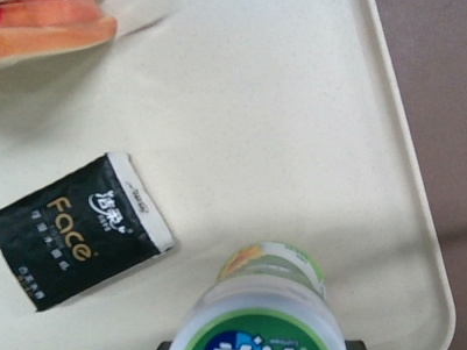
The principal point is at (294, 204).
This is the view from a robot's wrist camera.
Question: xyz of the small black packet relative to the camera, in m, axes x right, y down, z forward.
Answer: [-0.096, 0.010, 0.212]

